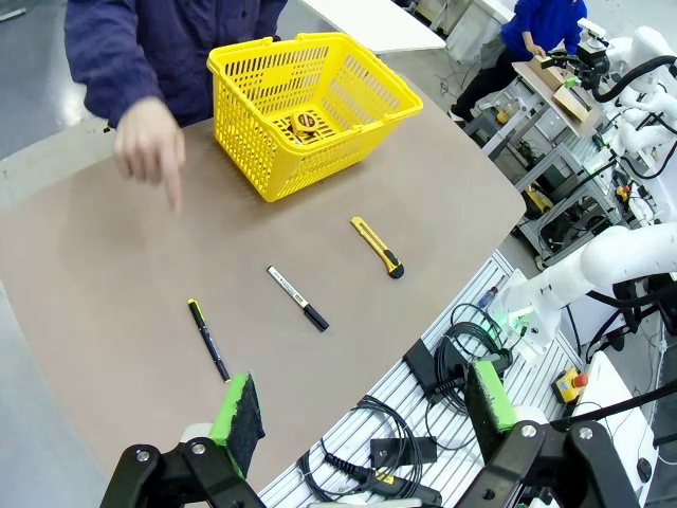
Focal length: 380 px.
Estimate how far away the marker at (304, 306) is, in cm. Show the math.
Real size ≈ 13.4 cm
Endpoints: (269, 268), (325, 328)
Size in the image = √((325 - 269)² + (328 - 268)²) = 82 px
Depth = focal length × real size / size in the image = 380 × 13.4 / 82 = 62.1 cm
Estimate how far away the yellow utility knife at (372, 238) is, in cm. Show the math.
Real size ≈ 14.3 cm
Endpoints: (357, 217), (401, 277)
Size in the image = √((401 - 357)² + (277 - 217)²) = 74 px
Depth = focal length × real size / size in the image = 380 × 14.3 / 74 = 73.4 cm
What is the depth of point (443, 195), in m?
0.899
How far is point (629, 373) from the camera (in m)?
2.349
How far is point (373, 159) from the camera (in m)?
0.861
